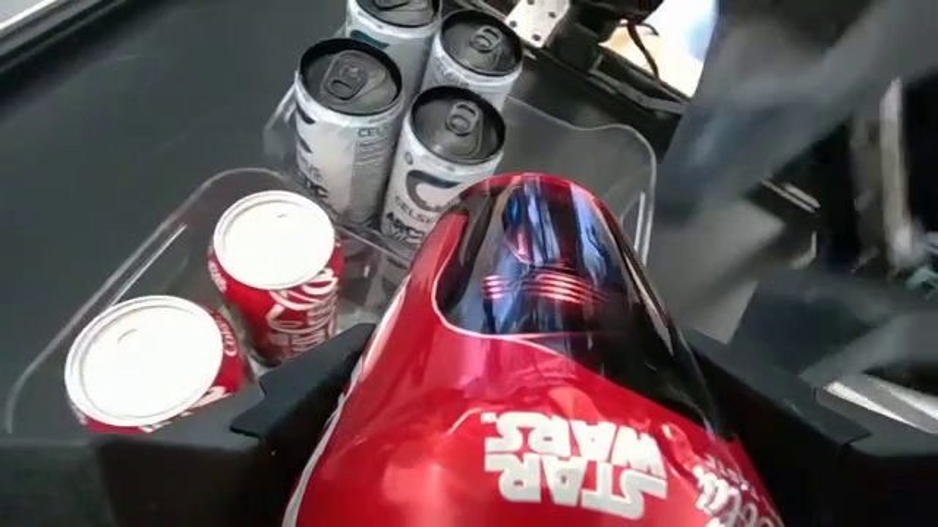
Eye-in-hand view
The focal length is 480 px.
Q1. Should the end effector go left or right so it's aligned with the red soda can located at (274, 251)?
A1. left

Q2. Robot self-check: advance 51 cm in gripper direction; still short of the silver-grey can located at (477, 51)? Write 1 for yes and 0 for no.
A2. 0

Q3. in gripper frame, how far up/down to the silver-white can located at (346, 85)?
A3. 6.1 cm up

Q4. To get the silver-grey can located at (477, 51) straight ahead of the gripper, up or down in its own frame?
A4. up

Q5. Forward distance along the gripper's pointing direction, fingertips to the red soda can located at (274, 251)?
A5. 12.3 cm

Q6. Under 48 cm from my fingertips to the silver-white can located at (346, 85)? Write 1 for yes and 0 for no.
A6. 1

